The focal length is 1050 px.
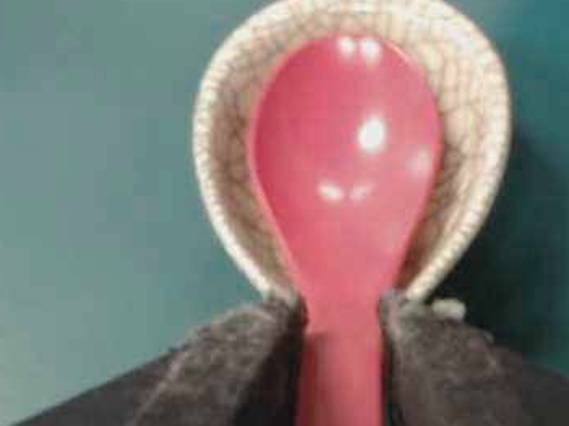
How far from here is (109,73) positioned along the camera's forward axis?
0.27 metres

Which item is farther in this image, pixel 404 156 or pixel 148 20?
pixel 148 20

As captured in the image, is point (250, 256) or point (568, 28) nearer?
point (250, 256)

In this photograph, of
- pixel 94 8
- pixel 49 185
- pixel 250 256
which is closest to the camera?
pixel 250 256

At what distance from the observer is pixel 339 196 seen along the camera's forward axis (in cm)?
21.5

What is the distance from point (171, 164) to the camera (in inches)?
9.96

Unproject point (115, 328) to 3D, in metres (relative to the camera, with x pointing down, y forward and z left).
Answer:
(0.025, 0.226, 0.036)

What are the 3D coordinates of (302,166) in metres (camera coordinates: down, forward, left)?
(-0.010, 0.221, -0.004)

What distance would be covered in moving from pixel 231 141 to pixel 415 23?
47 mm

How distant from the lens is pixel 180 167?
0.25m

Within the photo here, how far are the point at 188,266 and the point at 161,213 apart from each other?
0.02 m

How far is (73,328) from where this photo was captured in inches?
8.95

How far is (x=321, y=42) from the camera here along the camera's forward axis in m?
0.23

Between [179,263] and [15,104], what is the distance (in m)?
0.07

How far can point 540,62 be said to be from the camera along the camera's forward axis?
0.26 metres

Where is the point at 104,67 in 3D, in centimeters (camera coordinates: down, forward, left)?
(-3.7, 27.5, 4.5)

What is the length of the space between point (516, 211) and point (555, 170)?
0.01 m

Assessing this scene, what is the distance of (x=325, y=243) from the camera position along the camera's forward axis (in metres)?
0.21

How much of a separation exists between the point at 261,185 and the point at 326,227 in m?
0.02

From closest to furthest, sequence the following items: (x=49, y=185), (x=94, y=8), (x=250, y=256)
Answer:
(x=250, y=256), (x=49, y=185), (x=94, y=8)

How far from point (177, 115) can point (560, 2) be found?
0.10m

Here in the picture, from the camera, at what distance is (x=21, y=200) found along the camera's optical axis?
0.25m
